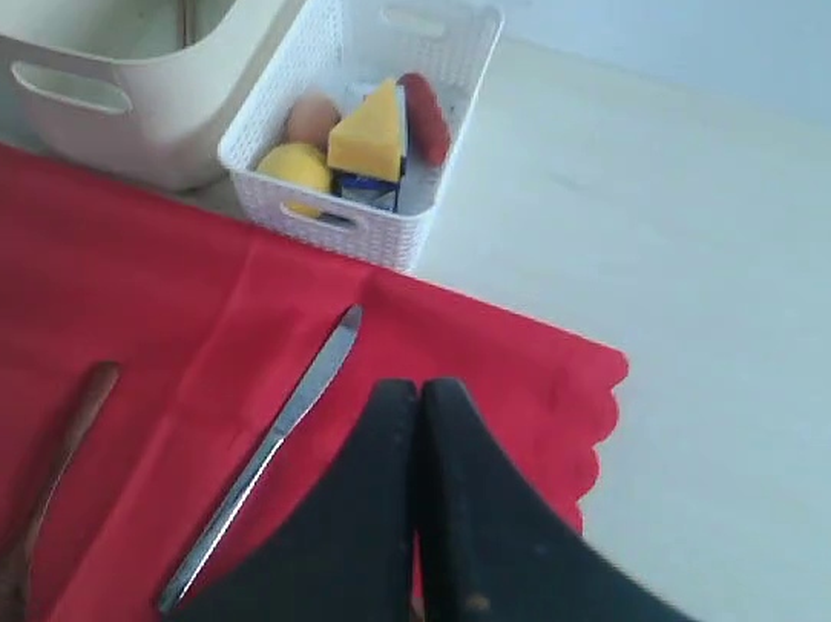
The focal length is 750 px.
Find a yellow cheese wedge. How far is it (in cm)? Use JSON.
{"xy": [367, 140], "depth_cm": 50.6}
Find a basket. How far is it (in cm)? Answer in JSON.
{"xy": [367, 28], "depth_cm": 63.5}
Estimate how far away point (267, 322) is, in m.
0.513
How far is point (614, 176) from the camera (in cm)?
61.5
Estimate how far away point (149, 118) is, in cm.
49.5
